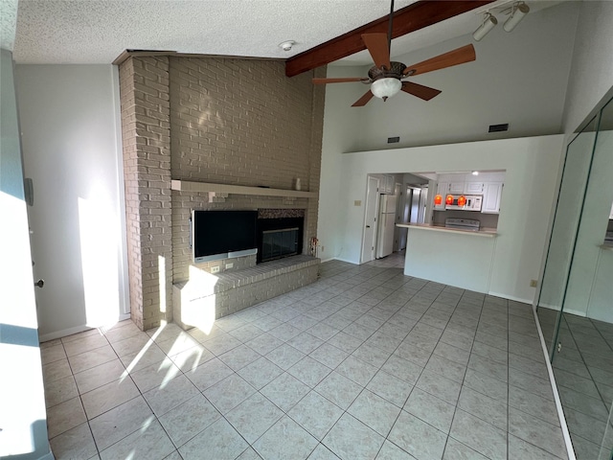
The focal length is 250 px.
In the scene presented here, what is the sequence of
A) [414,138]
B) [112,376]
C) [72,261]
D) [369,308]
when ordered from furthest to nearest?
[414,138]
[369,308]
[72,261]
[112,376]

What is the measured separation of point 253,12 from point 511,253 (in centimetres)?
481

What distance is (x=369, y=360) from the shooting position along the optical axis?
2.38 meters

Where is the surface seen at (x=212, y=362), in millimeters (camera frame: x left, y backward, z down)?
(852, -2262, 1198)

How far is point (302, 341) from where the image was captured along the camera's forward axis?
2635mm

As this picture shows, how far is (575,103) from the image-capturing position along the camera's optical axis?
3.04 metres

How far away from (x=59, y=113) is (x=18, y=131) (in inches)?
63.3

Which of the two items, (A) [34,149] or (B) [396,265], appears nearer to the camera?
(A) [34,149]

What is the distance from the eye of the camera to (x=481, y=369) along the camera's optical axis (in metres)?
2.33

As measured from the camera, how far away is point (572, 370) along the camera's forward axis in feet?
6.20

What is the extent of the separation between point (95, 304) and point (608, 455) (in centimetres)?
401

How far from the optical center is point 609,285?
5.13 feet

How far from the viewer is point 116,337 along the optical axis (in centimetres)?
258

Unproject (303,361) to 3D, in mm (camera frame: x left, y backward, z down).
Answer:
(31, -2314, 1217)

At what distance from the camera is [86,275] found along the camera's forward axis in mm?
2633

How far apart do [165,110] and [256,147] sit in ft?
4.43

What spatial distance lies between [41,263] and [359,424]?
3114mm

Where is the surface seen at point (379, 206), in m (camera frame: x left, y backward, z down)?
(-1.83, -6.25, -0.59)

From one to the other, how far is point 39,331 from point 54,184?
1.43 metres

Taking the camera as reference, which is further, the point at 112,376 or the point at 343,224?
the point at 343,224

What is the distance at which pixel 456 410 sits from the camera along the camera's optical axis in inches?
72.9

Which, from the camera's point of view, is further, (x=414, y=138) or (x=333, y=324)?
(x=414, y=138)

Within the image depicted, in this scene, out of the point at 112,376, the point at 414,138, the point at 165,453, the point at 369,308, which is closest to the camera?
the point at 165,453
